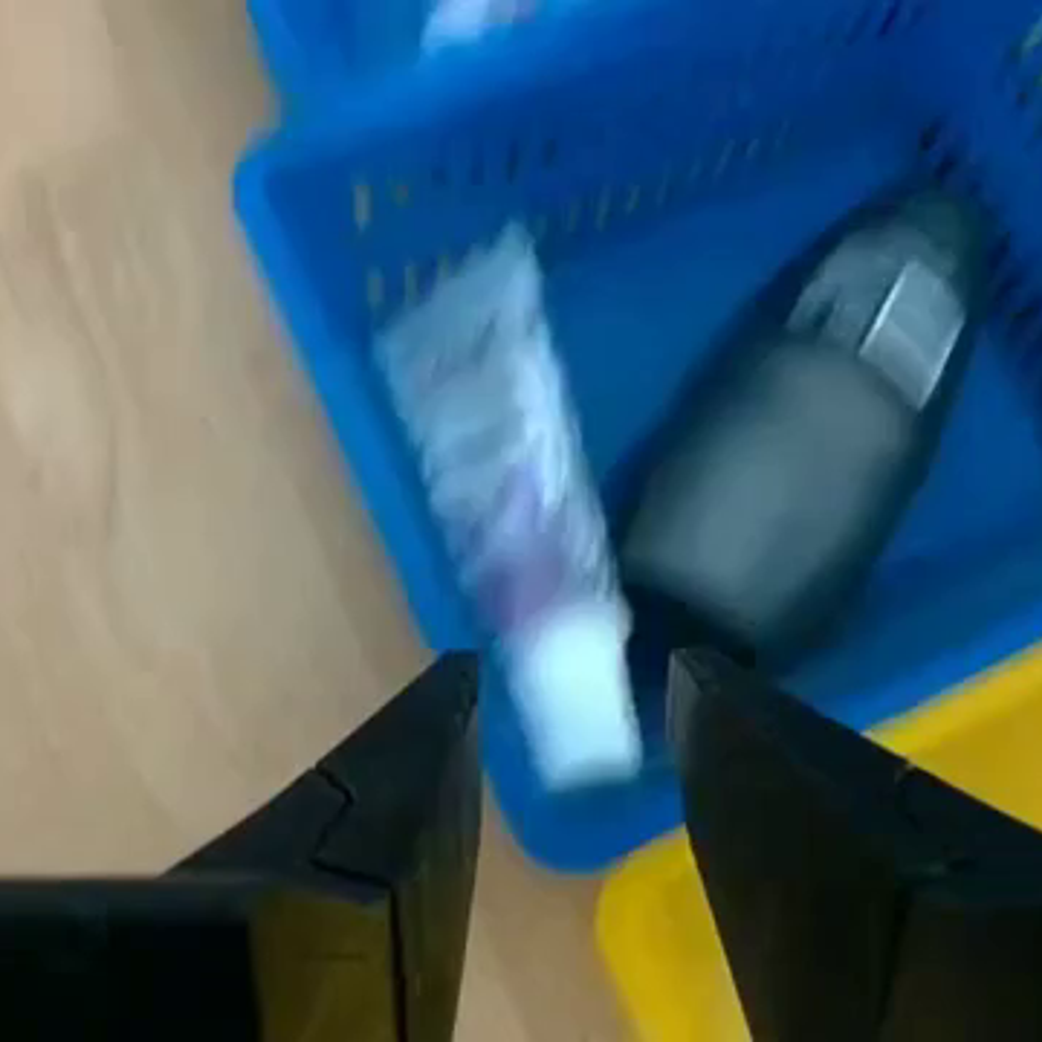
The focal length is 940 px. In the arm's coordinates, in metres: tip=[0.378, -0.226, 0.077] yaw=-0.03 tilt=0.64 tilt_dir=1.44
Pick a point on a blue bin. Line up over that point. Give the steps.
Blue bin: at (681, 131)
Where the gripper would land: (546, 705)
Offset right in the picture ≈ 0.028 m
Offset up in the picture ≈ 0.107 m
Picture right, in the arm's axes = (cos(yaw), sin(yaw)) = (cos(-0.03), sin(-0.03)) = (1.000, -0.030)
Picture up, in the arm's axes = (-sin(yaw), cos(yaw)) = (0.030, 1.000)
Move = offset right * picture right + offset up * picture up = 0.028 * (1.000, -0.030) + 0.107 * (0.030, 1.000) = (0.031, 0.106) m
Goal = tip + move = (0.378, -0.226) + (0.031, 0.106) = (0.409, -0.120) m
Length of the move = sqrt(0.031^2 + 0.106^2) = 0.110 m
Already lined up (within 0.02 m)? 0.110 >= 0.02, so no
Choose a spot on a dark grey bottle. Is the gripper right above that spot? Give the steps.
Dark grey bottle: at (797, 447)
Where the gripper would land: (546, 705)
Offset right in the picture ≈ 0.042 m
Offset up in the picture ≈ 0.042 m
Picture right, in the arm's axes = (cos(yaw), sin(yaw)) = (cos(-0.03), sin(-0.03)) = (1.000, -0.030)
Picture up, in the arm's axes = (-sin(yaw), cos(yaw)) = (0.030, 1.000)
Move = offset right * picture right + offset up * picture up = 0.042 * (1.000, -0.030) + 0.042 * (0.030, 1.000) = (0.043, 0.041) m
Goal = tip + move = (0.378, -0.226) + (0.043, 0.041) = (0.421, -0.185) m
Length of the move = sqrt(0.043^2 + 0.041^2) = 0.059 m
Lined up (within 0.02 m)? 0.059 >= 0.02, so no
